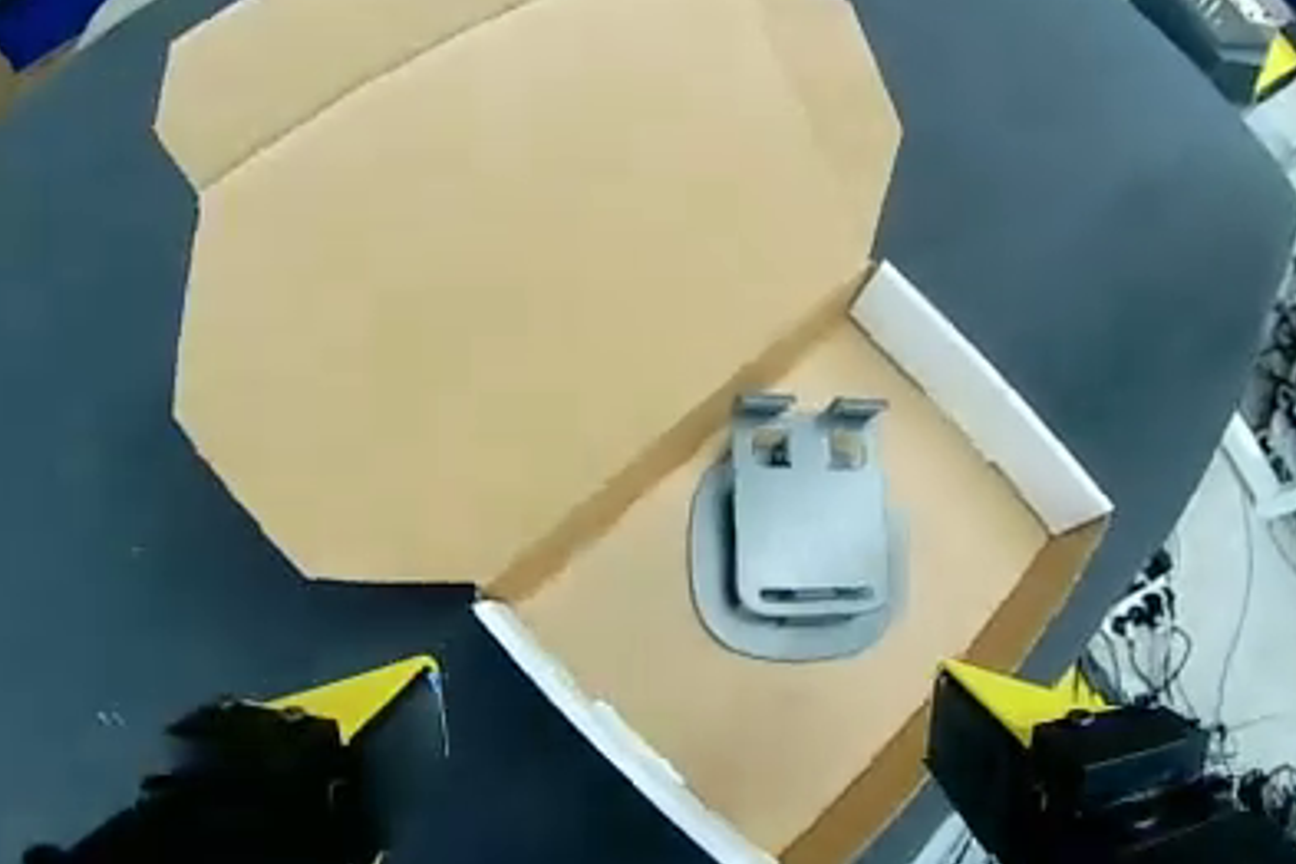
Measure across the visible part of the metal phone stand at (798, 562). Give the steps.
Physical size ≈ 9.4 cm
Endpoints: (798, 407), (798, 661)
Size in pixels = 661 - 407 = 254 px
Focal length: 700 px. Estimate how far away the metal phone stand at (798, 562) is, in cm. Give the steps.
Distance = focal length × physical size / size in pixels = 700 × 9.4 / 254 = 25.9 cm
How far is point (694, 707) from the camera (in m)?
0.23
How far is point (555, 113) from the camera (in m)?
0.18
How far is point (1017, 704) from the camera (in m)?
0.08
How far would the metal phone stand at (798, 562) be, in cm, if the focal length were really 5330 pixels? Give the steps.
Distance = focal length × physical size / size in pixels = 5330 × 9.4 / 254 = 197.3 cm
